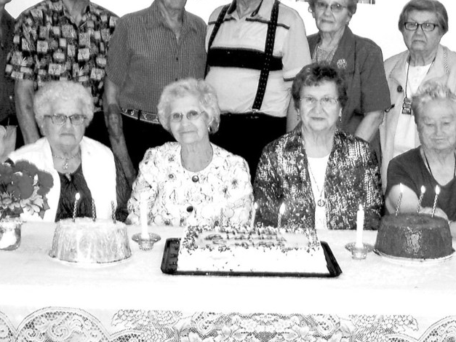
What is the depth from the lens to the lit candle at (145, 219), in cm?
235.5
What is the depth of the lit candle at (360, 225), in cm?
225.2
